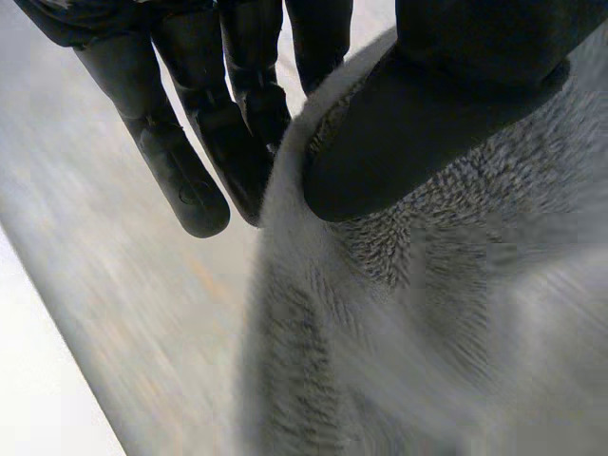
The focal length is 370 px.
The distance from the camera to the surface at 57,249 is 64.4 cm.
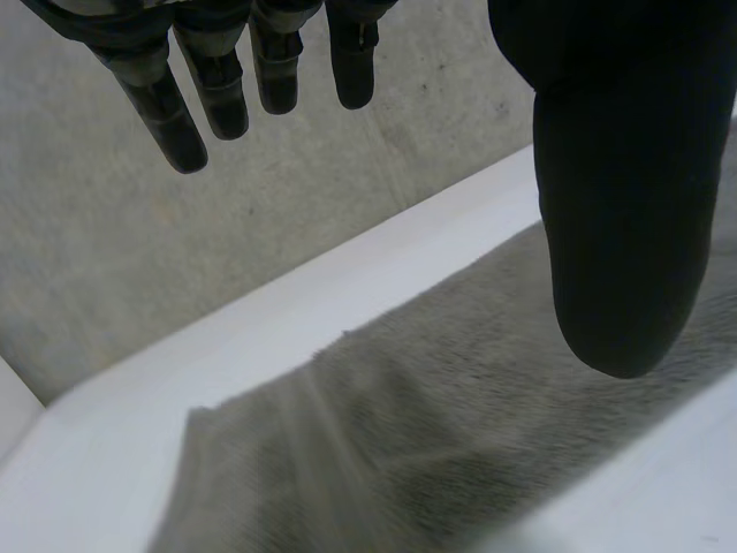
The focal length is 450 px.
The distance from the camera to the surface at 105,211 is 56.6 cm.
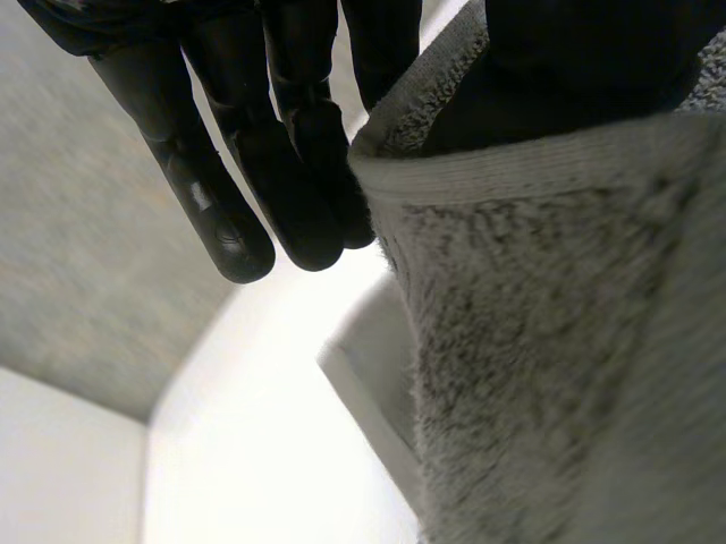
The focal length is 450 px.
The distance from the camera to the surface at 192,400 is 49.7 cm.
